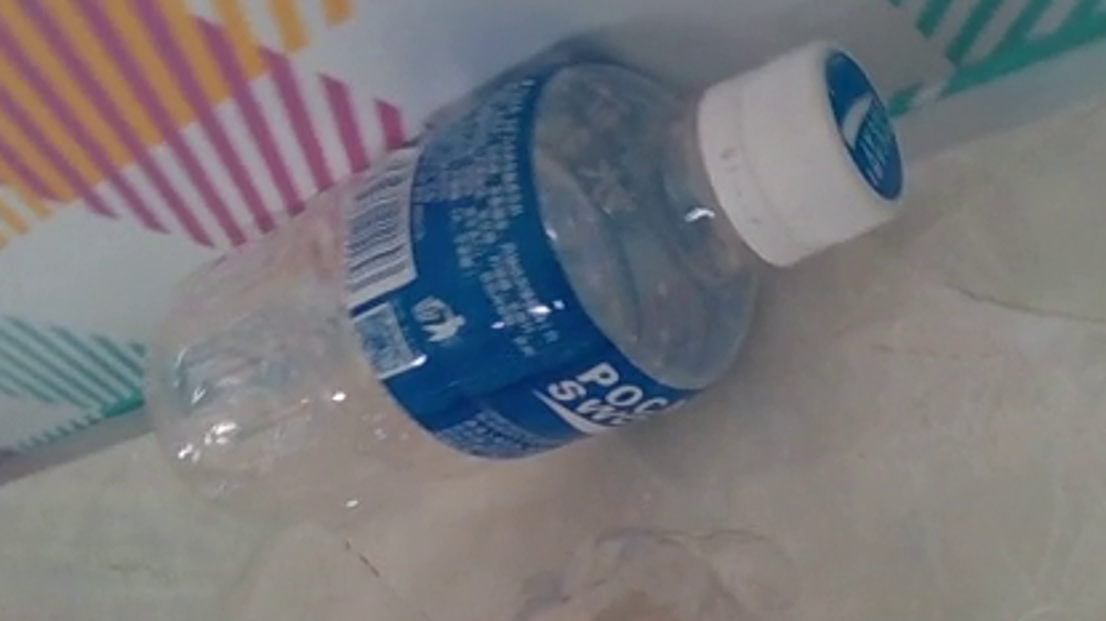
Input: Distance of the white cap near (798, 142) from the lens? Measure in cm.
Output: It's about 15.2 centimetres away.
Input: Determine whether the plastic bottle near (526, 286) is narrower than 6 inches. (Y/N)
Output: Y
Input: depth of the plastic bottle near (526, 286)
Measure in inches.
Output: Maybe 6.3 inches.
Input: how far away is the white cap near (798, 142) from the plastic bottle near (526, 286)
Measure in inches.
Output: About 1.8 inches.
